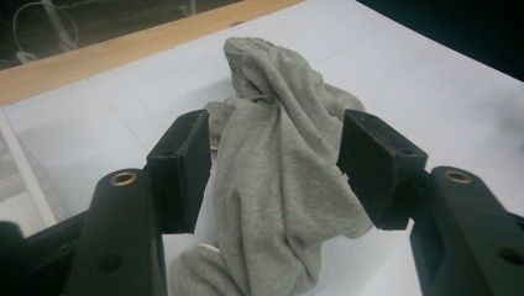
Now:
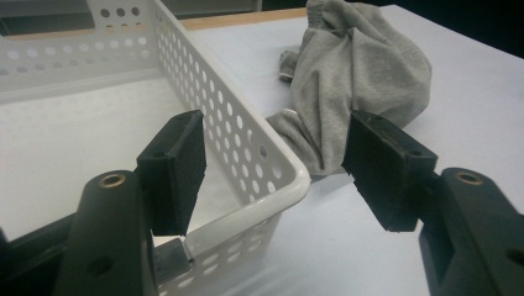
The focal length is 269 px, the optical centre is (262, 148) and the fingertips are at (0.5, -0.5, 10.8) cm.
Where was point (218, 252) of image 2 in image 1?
out of view
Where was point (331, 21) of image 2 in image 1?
[255, 82]
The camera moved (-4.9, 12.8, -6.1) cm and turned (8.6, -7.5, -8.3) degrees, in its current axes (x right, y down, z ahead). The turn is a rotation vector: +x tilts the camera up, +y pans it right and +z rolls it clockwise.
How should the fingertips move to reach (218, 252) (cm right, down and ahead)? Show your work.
Match in image 1: out of view, so can't triangulate
Depth ≈ 14.3 cm
Right of the camera = (x - centre x) · depth / focal length = (218 - 262) · 14.3 / 269 = -2.3 cm
Down from the camera = (y - centre y) · depth / focal length = (252 - 148) · 14.3 / 269 = 5.5 cm
Offset = (right, down, depth) - fingertips = (-2.3, 5.5, 14.3) - (0.5, -0.5, 10.8) = (-2.8, 6.0, 3.5) cm
Between the fingers? no
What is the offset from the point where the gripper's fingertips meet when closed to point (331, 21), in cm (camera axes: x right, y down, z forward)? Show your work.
Match in image 1: (255, 82)
Lens distortion: small
Corrected for the turn = (255, 82) rotated by (-8.6, 7.5, 8.3) degrees = (297, 125)
Parallax in y = 125 - 21 = 104 px
Pixels from centre = 125 - 148 = -23 px
Depth = (focal length · move down - pixels from centre · move ahead) / parallax = (269 · 12.8 - (-23) · (-6.1)) / 104 = (3443.2 - 140.3) / 104 = 3302.9 / 104 = 31.8 cm
Right of the camera ≈ 8.2 cm
Down from the camera ≈ -15.1 cm
Offset = (right, down, depth) - fingertips = (8.2, -15.1, 31.8) - (0.5, -0.5, 10.8) = (7.7, -14.6, 21.0) cm
Between the fingers? no
